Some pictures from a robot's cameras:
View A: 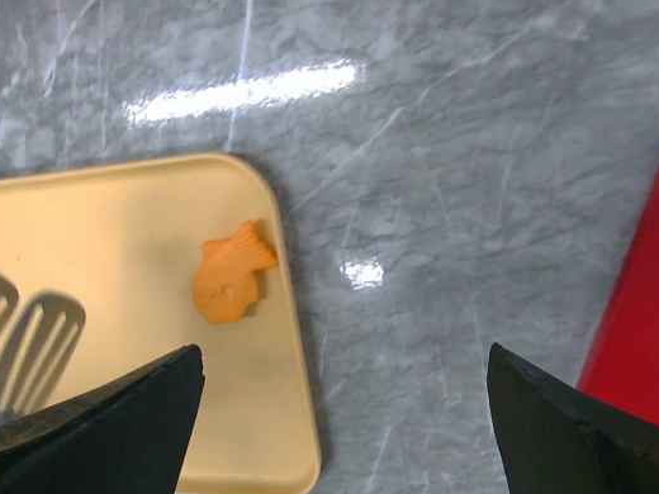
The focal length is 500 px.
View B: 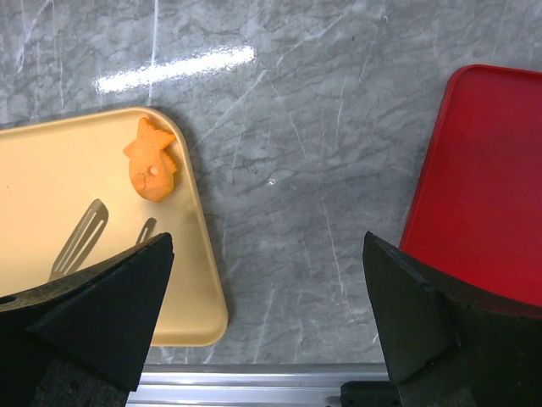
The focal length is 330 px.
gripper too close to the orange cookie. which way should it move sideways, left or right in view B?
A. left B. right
B. right
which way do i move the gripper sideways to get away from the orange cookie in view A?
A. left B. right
B. right
